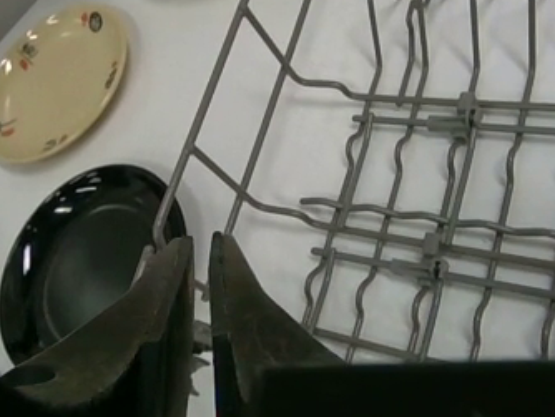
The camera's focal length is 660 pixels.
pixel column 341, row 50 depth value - 421mm
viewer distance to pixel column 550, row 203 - 330mm
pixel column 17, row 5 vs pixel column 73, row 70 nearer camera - pixel column 73, row 70
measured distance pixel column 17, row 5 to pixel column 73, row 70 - 164mm
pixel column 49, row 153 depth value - 490mm
